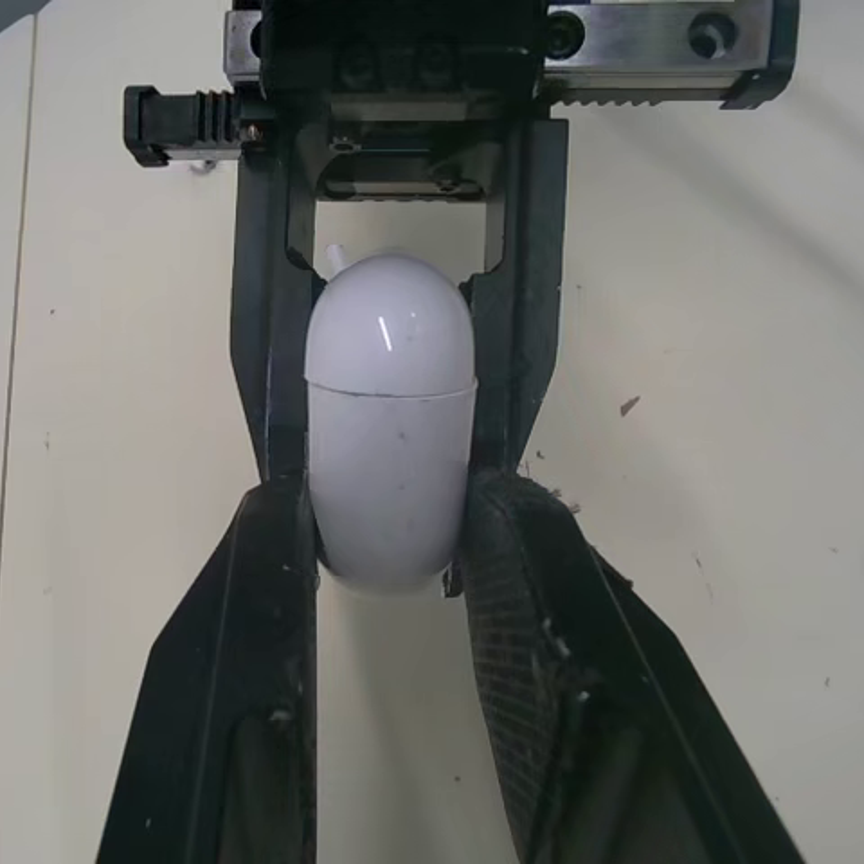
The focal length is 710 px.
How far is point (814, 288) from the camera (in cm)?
19.2
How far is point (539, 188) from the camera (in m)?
0.110
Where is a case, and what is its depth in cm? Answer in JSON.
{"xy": [386, 414], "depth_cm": 7.9}
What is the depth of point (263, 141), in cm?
11.6
